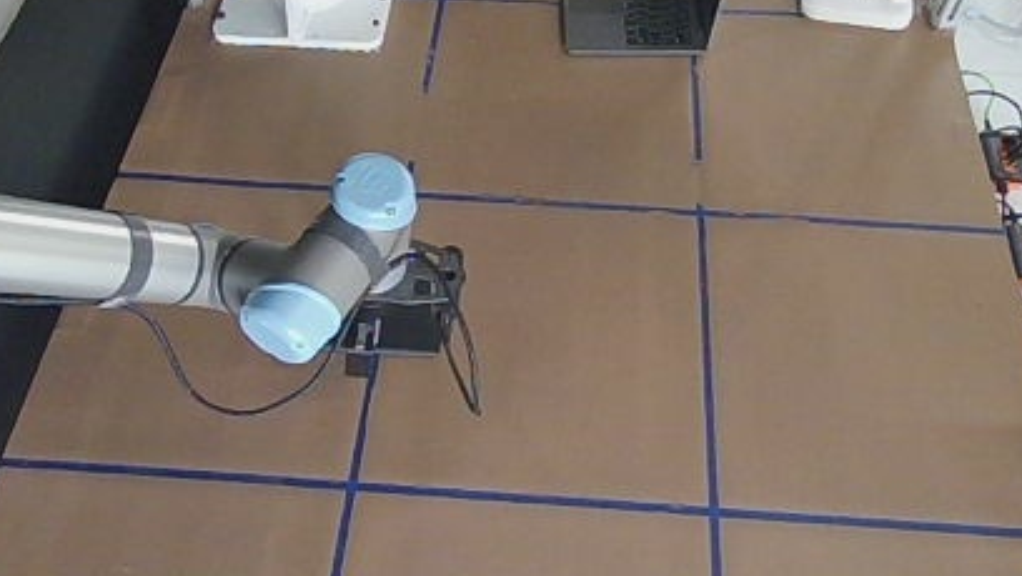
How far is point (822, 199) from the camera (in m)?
1.253
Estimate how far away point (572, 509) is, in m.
1.008
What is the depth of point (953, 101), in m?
1.352
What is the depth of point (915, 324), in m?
1.142
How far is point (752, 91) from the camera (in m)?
1.367
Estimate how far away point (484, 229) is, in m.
1.222
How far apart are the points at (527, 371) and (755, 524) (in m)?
0.307
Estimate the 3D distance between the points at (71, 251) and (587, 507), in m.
0.584
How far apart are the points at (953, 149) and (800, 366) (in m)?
0.437
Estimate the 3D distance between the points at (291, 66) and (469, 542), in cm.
76.8
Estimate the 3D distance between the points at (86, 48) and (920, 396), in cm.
122.8
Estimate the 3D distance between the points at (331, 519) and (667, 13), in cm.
90.2
